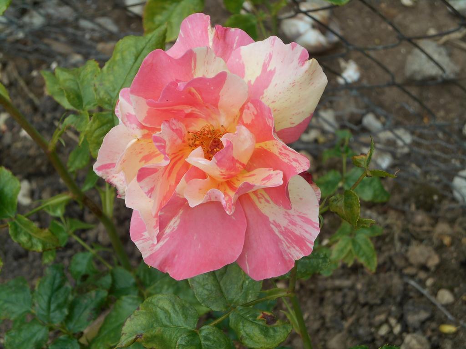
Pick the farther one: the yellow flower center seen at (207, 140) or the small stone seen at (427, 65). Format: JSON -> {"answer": "small stone"}
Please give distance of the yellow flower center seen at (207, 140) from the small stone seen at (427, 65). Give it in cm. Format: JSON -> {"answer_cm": 31.2}
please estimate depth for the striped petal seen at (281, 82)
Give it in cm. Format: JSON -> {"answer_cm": 25.9}
